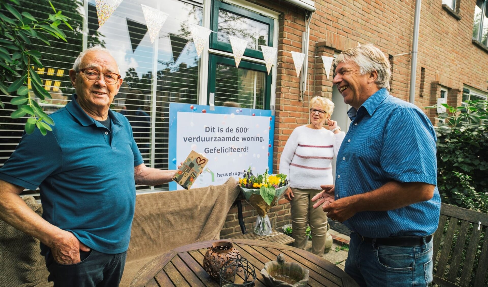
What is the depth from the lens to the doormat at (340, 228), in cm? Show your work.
Edges: (327, 221), (350, 232)
Physical span across the view ≈ 39.8 cm
Span in the image = √((350 - 327)² + (232 - 221)²) = 25 px
Focal length ≈ 290 px
Distance from the camera = focal length · physical span / span in the image = 290 · 39.8 / 25 = 461.7 cm
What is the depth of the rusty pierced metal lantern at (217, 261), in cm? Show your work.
Edges: (231, 243), (206, 271)
Physical span across the view ≈ 21.2 cm
Span in the image = √((231 - 206)² + (271 - 243)²) = 38 px
Distance from the camera = focal length · physical span / span in the image = 290 · 21.2 / 38 = 161.8 cm
